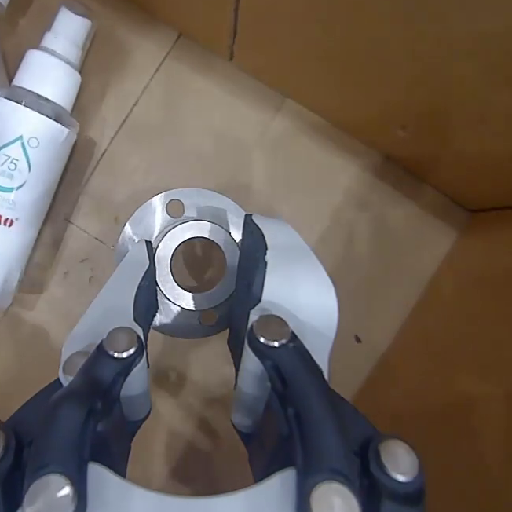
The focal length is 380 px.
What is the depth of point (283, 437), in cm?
7.2
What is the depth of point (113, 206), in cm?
19.3
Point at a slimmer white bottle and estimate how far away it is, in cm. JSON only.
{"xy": [27, 132], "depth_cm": 15.8}
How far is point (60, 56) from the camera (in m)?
0.17
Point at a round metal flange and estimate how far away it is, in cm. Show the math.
Position in the image: (177, 316)
Endpoints: (166, 334), (186, 188)
Size in the image = √((186 − 166)² + (334 − 188)²) = 147 px
Real size ≈ 5.4 cm
Distance = focal length × real size / size in the image = 380 × 5.4 / 147 = 14.0 cm
